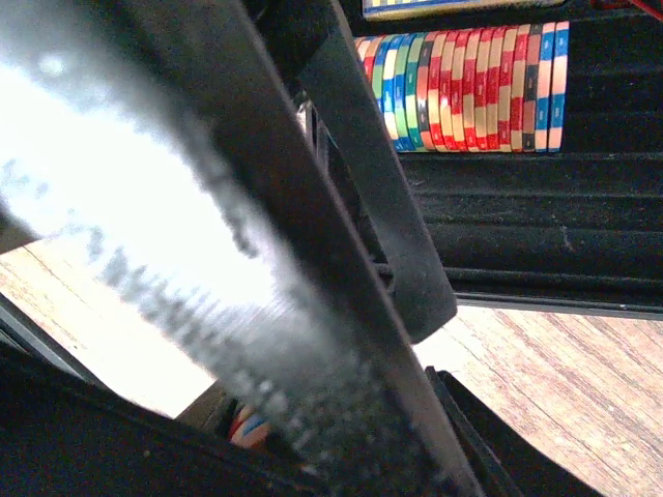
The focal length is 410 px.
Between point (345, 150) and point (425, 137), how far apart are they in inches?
2.35

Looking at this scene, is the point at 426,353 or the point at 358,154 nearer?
the point at 358,154

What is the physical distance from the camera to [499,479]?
0.051 metres

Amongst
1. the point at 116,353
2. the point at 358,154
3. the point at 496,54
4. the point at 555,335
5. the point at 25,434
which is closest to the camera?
the point at 25,434

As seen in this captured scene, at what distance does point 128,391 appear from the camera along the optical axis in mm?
256

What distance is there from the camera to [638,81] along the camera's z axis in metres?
0.142

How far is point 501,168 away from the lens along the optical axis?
156 millimetres

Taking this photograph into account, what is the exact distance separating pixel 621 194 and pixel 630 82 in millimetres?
40

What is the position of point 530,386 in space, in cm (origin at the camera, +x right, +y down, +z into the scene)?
(9.3, 6.4, 18.6)

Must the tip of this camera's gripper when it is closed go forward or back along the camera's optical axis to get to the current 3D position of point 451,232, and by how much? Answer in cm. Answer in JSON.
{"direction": "forward", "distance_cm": 7.5}

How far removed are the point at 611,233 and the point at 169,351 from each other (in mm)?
229

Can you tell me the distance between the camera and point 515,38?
4.72 inches

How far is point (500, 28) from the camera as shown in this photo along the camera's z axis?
0.406 feet

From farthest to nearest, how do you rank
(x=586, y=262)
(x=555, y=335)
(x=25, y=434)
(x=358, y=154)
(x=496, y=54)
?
(x=555, y=335), (x=586, y=262), (x=496, y=54), (x=358, y=154), (x=25, y=434)

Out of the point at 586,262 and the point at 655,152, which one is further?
the point at 586,262

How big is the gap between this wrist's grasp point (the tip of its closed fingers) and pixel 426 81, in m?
0.096

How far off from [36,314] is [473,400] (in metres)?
0.285

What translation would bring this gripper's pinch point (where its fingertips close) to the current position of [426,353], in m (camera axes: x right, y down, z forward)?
(0.045, 0.016, 0.100)

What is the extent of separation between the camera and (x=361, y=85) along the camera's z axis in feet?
0.265

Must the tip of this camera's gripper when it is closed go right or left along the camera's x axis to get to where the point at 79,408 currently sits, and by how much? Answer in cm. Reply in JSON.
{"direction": "left", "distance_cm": 2.7}

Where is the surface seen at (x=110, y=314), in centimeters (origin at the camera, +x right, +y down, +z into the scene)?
(-13.2, 4.0, 24.2)

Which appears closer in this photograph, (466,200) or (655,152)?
(655,152)

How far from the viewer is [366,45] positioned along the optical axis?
132mm

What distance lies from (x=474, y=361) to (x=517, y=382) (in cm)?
2.1

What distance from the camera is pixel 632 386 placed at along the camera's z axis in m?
0.174

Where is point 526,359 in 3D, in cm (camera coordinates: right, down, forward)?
(9.0, 5.1, 18.3)

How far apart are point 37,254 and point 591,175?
29.4 cm
